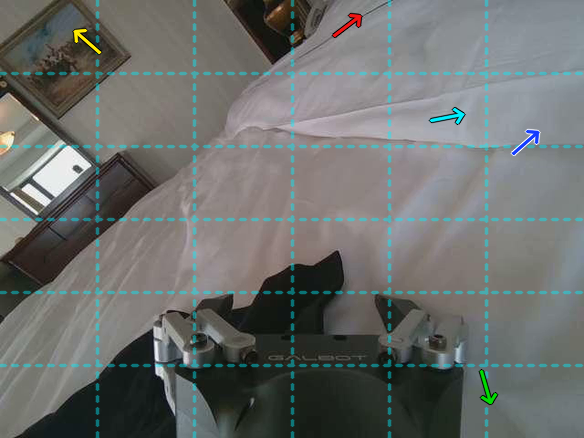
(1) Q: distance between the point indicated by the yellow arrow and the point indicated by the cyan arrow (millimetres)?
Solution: 3409
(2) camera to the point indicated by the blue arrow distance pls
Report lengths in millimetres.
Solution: 175
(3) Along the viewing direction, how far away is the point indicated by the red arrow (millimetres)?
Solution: 527
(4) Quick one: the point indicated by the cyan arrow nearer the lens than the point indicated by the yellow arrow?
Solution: Yes.
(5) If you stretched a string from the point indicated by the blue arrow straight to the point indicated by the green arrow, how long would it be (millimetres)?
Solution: 129
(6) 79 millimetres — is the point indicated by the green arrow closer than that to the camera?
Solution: No.
